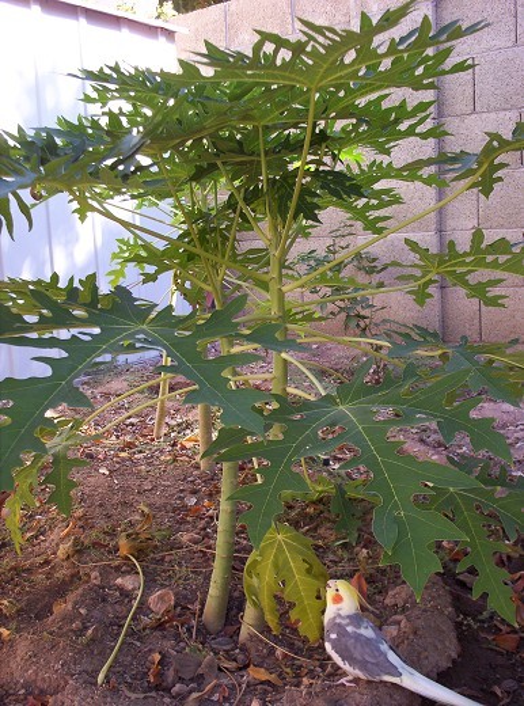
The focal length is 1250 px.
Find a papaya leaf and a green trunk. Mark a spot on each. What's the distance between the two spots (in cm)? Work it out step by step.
Papaya leaf: pixel (375, 455), depth ≈ 189.2 cm
Green trunk: pixel (277, 390), depth ≈ 233.5 cm
Gap across the image ≈ 16.6 cm
Depth gap = 233.5 - 189.2 = 44.3 cm
Distance = sqrt(gap across the image^2 + depth gap^2) = sqrt(16.6^2 + 44.3^2) = 47.3 cm
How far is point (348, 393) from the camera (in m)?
2.050
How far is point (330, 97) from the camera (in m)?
2.214
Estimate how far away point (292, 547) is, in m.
2.334
